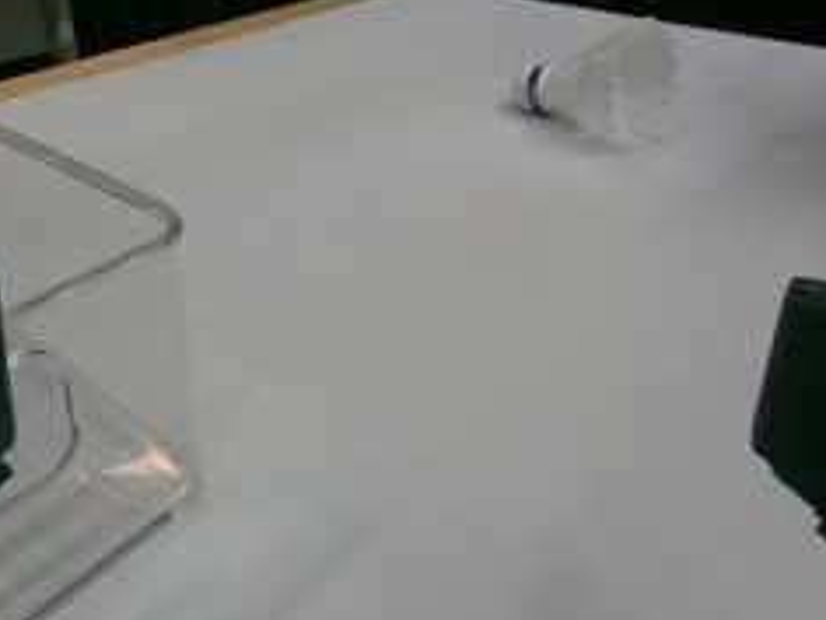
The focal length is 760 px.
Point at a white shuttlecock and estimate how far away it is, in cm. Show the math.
Location: (607, 89)
Edges: (585, 55), (626, 148)
Size in pixels = √((626 - 585)² + (148 - 55)²) = 102 px
True size ≈ 5.2 cm
Distance from the camera = focal length · true size / size in pixels = 760 · 5.2 / 102 = 38.7 cm
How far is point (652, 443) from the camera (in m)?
0.21
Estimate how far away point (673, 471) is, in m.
0.20
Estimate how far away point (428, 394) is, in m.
0.23
